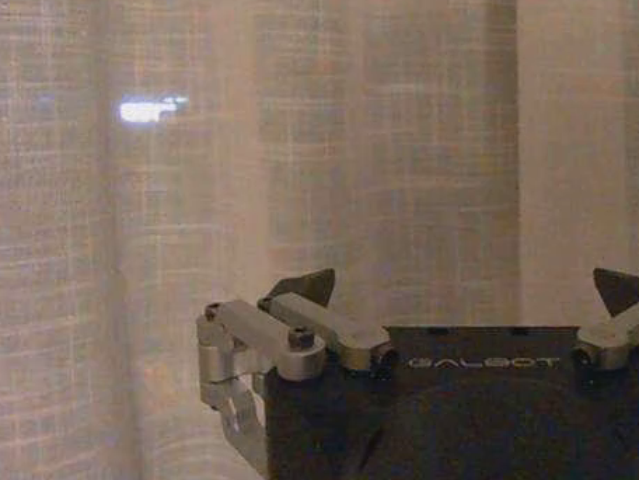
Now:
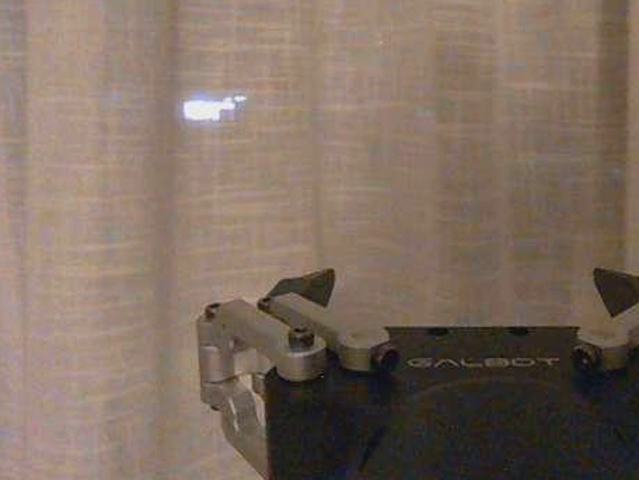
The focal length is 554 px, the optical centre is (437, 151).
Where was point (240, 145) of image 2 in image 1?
out of view
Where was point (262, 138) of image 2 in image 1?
[10, 169]
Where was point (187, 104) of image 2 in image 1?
out of view
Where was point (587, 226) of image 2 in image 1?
[477, 270]
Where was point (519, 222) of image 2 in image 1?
[387, 268]
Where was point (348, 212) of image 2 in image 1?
[162, 261]
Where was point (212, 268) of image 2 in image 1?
out of view
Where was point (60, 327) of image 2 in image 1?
out of view
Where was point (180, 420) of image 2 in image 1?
out of view
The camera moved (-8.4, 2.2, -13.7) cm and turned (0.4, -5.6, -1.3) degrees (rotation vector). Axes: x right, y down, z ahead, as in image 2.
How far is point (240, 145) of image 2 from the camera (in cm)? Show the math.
Match in image 1: out of view, so can't triangulate
Depth ≈ 52.8 cm
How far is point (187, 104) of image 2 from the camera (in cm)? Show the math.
Match in image 1: out of view, so can't triangulate
Depth ≈ 50.7 cm
